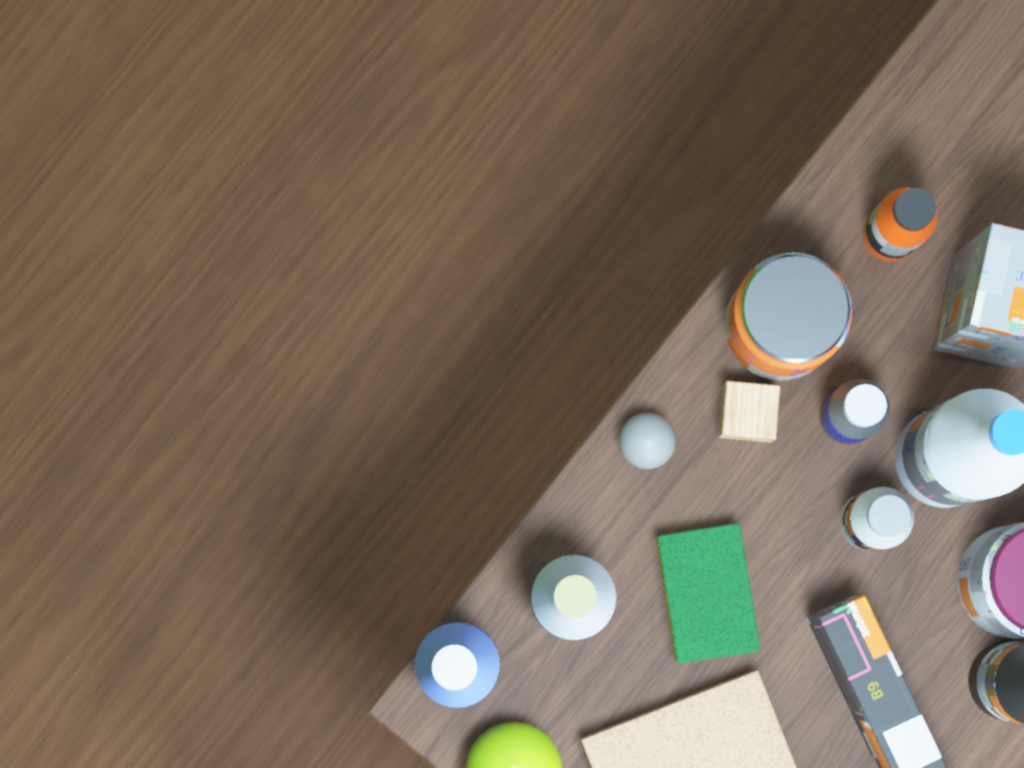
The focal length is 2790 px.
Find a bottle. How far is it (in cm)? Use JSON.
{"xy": [457, 664], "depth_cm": 189.4}
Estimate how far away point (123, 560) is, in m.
2.798
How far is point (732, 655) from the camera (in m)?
2.094
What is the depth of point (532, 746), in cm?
205.9
